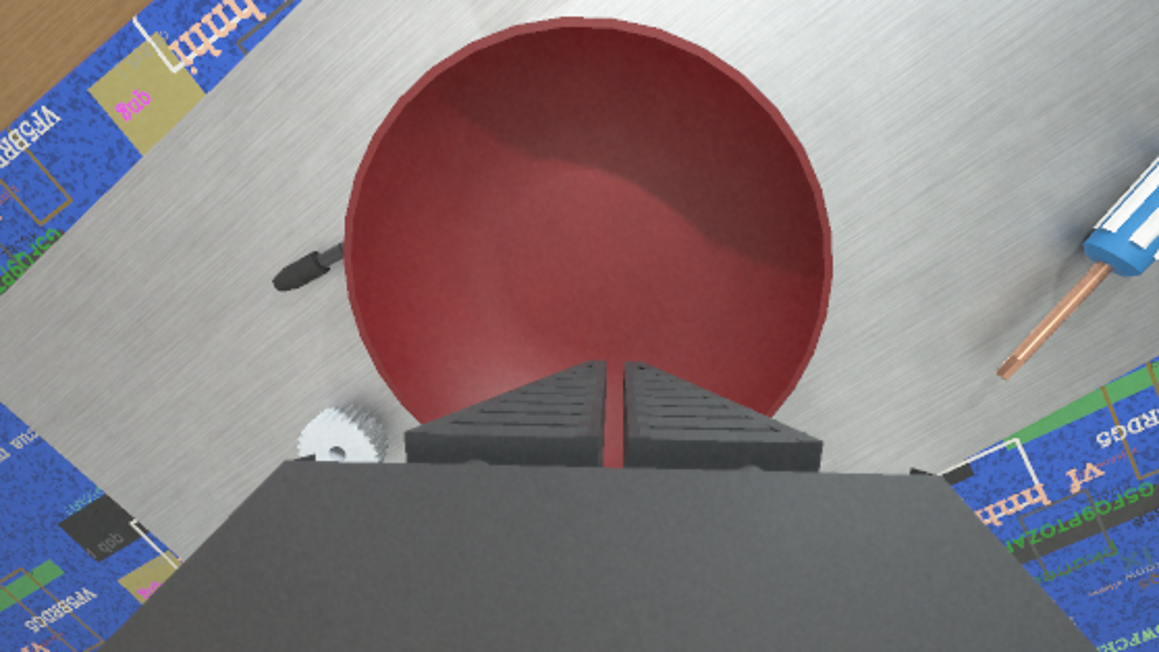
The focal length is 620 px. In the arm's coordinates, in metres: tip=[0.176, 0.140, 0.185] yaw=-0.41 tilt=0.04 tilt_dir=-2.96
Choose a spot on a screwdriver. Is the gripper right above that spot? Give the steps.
Screwdriver: at (1139, 231)
Going straight down, the gripper lands at: (628, 248)
Offset right in the image ≈ 0.193 m
Offset up in the image ≈ 0.015 m
Image right, in the arm's axes = (cos(yaw), sin(yaw)) = (cos(-0.41), sin(-0.41)) = (0.917, -0.399)
Image up, in the arm's axes = (-sin(yaw), cos(yaw)) = (0.399, 0.917)
Move = offset right * image right + offset up * image up = 0.193 * (0.917, -0.399) + 0.015 * (0.399, 0.917) = (0.183, -0.063) m
Target = tip + move = (0.176, 0.140) + (0.183, -0.063) = (0.359, 0.077) m
Distance to move = sqrt(0.183^2 + (-0.063)^2) = 0.194 m
Lined up (within 0.02 m)? 0.194 >= 0.02, so no
